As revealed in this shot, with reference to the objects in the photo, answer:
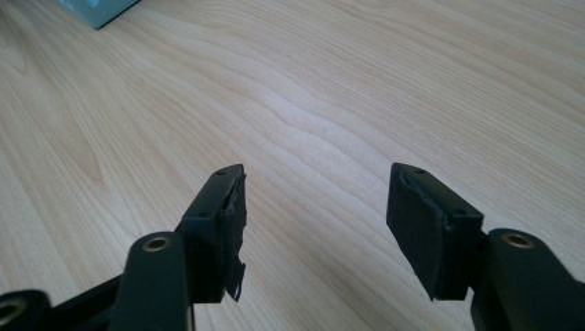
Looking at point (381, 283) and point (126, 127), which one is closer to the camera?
point (381, 283)

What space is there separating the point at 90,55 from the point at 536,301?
30.5cm

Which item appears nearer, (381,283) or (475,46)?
(381,283)

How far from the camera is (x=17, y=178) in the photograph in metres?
0.195

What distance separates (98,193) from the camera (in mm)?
181

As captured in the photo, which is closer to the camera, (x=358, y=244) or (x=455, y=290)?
(x=455, y=290)

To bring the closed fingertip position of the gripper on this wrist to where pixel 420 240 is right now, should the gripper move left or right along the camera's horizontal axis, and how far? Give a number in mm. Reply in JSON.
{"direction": "right", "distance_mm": 26}

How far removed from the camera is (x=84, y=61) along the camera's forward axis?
0.241 metres

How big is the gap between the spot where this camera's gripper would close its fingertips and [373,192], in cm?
6.0

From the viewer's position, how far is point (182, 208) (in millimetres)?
170

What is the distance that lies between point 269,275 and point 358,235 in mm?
48

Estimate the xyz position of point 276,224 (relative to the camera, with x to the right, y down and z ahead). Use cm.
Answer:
(-0.8, 3.1, 15.9)

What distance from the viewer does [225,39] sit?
0.233 meters

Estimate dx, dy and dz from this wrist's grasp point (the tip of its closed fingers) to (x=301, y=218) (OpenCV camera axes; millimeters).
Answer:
(-4, 22, 47)

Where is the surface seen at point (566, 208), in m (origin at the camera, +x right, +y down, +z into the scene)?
(0.134, 0.021, 0.146)

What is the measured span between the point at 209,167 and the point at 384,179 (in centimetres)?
10.2

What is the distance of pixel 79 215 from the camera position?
176 mm

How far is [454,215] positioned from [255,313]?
10.7 cm

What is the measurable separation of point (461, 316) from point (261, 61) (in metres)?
0.192

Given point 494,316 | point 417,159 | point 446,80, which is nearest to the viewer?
point 494,316

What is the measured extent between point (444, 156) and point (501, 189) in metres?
0.032

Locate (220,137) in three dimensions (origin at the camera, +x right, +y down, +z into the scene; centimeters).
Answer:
(-4.5, -1.8, 19.0)

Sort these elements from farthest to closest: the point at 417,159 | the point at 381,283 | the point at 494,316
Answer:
the point at 417,159
the point at 381,283
the point at 494,316

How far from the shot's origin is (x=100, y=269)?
6.27 inches

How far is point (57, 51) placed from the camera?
0.252 metres

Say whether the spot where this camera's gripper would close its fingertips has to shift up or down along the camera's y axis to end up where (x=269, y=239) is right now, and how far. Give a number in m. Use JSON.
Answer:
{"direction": "down", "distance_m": 0.032}

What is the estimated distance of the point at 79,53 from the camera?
0.811 ft
